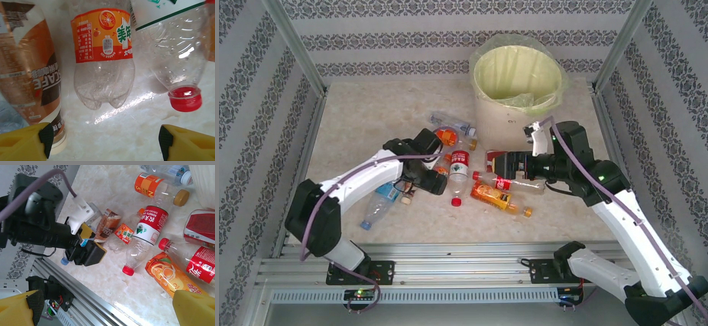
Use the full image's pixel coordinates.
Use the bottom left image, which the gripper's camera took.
Does the yellow cap at pixel (181, 198) lie left or right of the jaws?
=> right
Looking at the gripper, is the orange pouch-like bottle at pixel (168, 275) off to its left or its right?
=> right
At what distance from the camera does the yellow cap at pixel (181, 198) appear (centimetres)? Just the number.
=> 32.1
The orange pouch-like bottle at pixel (168, 275): still ahead of the fingertips after they advance 20 cm in the direction they face?
=> Nope.
Am I supposed to move up or down in my camera frame to point at the yellow cap at pixel (181, 198)?
=> up
